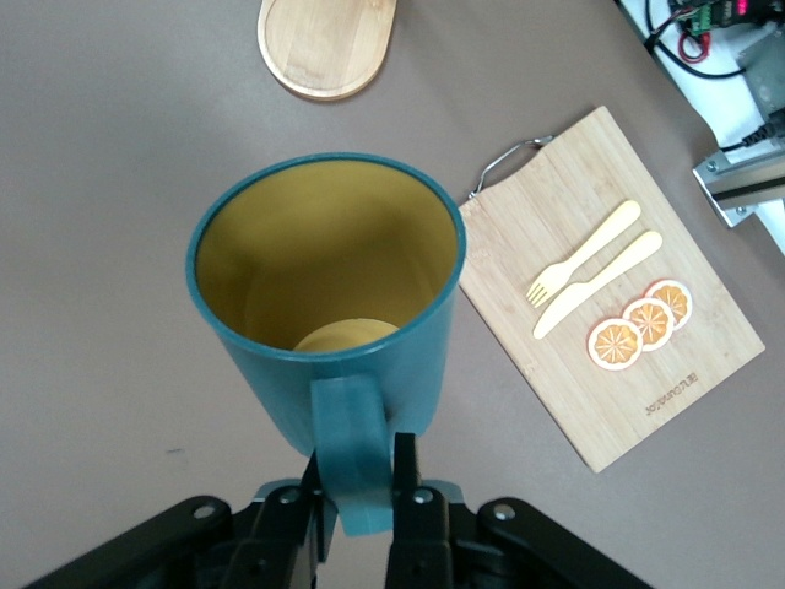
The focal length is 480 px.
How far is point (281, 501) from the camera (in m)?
0.12
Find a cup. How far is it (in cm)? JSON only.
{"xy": [323, 264], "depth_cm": 18.1}
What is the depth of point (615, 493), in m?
0.54
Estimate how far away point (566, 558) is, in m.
0.09
